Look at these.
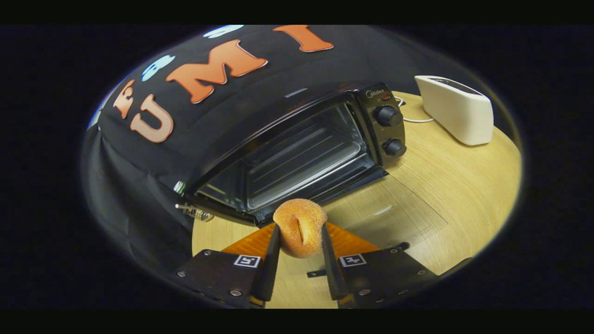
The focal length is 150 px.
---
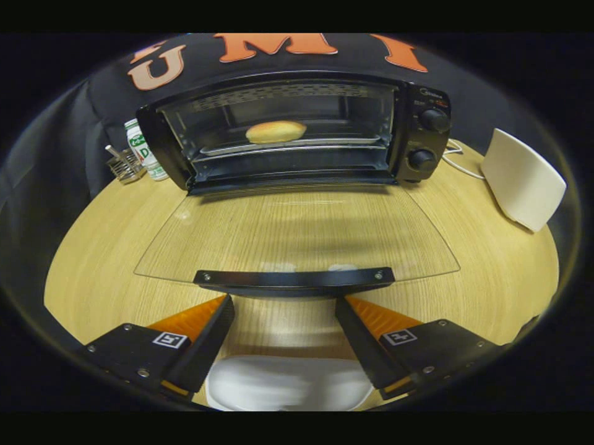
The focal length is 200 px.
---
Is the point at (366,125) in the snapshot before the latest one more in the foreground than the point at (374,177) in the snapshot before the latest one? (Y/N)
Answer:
Y
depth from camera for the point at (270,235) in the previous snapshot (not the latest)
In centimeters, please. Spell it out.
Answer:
twelve centimetres
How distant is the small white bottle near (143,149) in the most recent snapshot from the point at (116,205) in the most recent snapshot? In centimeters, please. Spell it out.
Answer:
seventeen centimetres
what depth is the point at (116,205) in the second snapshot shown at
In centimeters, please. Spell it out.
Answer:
thirty-two centimetres
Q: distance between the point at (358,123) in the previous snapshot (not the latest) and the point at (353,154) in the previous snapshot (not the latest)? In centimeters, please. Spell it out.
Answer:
seven centimetres
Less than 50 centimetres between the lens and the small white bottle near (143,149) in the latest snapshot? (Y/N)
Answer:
Y
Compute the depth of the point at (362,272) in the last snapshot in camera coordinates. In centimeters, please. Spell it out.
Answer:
twelve centimetres
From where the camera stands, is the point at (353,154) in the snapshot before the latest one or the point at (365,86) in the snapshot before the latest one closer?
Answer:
the point at (365,86) in the snapshot before the latest one
